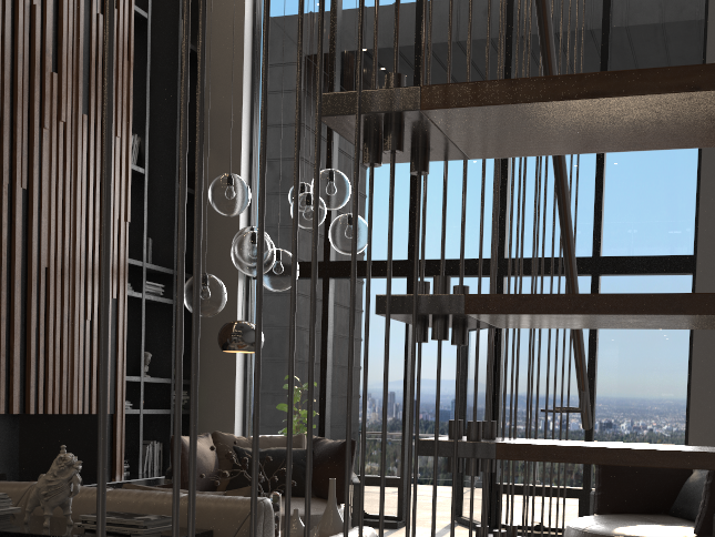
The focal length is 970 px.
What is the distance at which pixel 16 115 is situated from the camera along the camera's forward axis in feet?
23.8

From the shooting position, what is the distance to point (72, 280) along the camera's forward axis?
25.3ft

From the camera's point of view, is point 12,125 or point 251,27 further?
point 251,27

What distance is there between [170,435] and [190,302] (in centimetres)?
419

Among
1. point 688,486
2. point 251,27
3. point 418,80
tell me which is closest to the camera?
point 688,486

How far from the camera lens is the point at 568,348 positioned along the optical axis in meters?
8.69

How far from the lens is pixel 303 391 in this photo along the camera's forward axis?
9566mm

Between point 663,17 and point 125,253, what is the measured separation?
16.5 feet

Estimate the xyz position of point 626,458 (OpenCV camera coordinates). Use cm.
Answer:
(44, 30, 153)

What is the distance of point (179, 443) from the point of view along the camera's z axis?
0.87 m

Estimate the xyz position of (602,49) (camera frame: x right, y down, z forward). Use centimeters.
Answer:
(214, -188, 887)

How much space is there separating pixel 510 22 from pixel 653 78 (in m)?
8.38

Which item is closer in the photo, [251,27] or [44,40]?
[44,40]

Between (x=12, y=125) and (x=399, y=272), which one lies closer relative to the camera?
(x=12, y=125)

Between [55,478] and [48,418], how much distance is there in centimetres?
473

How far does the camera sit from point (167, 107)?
963 centimetres

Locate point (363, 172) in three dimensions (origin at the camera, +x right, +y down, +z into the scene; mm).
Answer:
(59, -895, 9646)

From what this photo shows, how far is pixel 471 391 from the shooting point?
9.42m

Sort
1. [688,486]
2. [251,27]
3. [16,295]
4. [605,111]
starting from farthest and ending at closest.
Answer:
[251,27] → [16,295] → [688,486] → [605,111]

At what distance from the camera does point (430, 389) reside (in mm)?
27042

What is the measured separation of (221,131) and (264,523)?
22.9ft

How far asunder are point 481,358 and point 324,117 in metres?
8.11

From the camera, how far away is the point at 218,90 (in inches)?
394
